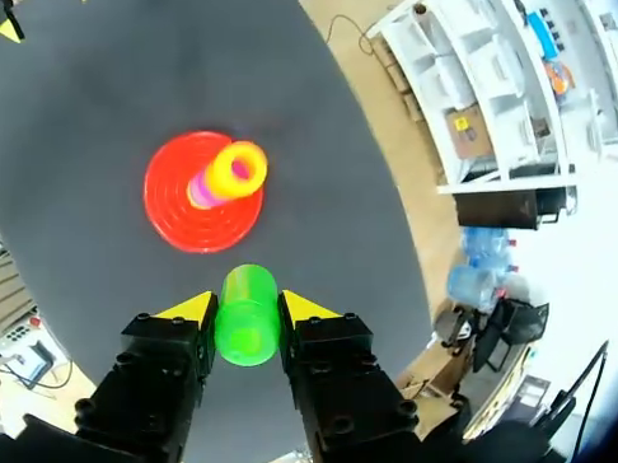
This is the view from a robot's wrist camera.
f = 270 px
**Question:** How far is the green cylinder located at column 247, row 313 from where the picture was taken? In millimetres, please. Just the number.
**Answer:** 109

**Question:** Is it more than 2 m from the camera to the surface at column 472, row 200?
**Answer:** No

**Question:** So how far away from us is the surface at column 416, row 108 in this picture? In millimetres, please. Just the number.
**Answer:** 1420

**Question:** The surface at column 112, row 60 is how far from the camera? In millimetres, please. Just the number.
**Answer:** 266

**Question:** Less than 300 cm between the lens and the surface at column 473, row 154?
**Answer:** Yes

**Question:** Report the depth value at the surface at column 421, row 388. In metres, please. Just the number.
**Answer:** 1.663

